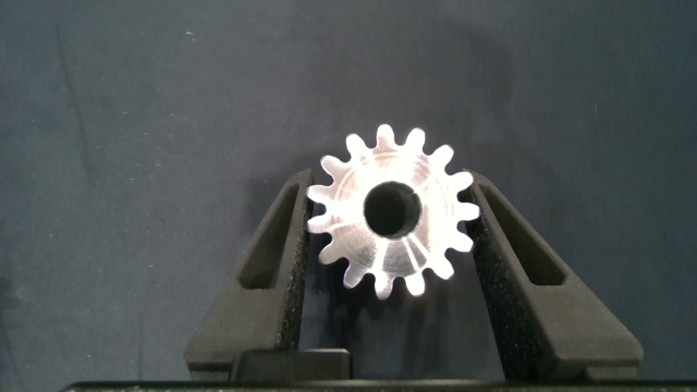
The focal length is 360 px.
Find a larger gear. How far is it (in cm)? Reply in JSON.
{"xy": [407, 224], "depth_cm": 9.9}
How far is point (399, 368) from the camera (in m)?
0.152
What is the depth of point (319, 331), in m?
0.149
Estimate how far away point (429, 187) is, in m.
0.098
